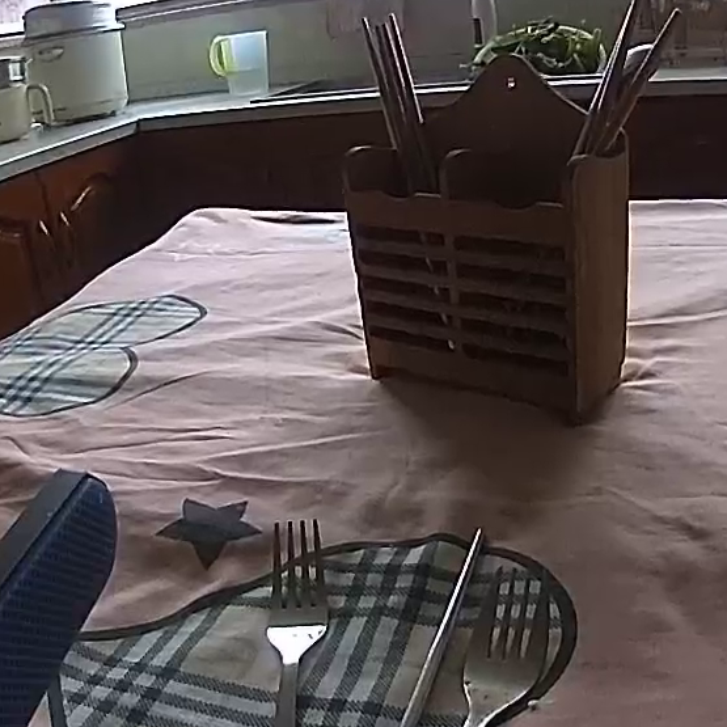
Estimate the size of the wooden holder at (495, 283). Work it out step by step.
True size ≈ 18.8 cm
Edges: (486, 67), (486, 391)
Size in the image = 391 - 67 = 324 px
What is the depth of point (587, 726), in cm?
22.2
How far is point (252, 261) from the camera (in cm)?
73.6
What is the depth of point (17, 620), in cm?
7.7
